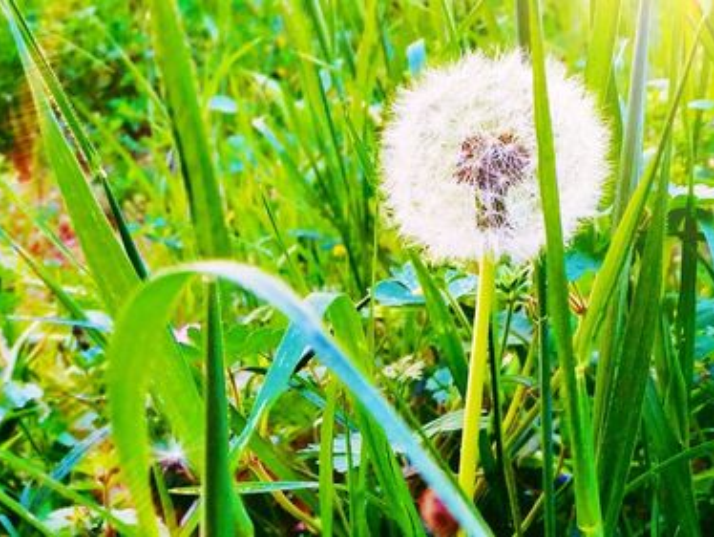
Query: Distance of the dandelion stem near [476, 373] from camera < 32 inches? (Y/N)
Result: Y
Query: Tell me the distance from the camera to the dandelion seed near [487, 159]. I need it in inches.
Result: 14.2
Query: What depth would a depth sensor at the camera report for the thin grass stalk near [545, 404] (inches)?
Result: 13.6
Query: Work out how far the green grass blade near [630, 362] is from the camera's viewpoint. I need it in inches.
Result: 14.0
Query: In this picture, how far from the camera is point [434, 165] (inches)?
Result: 14.7
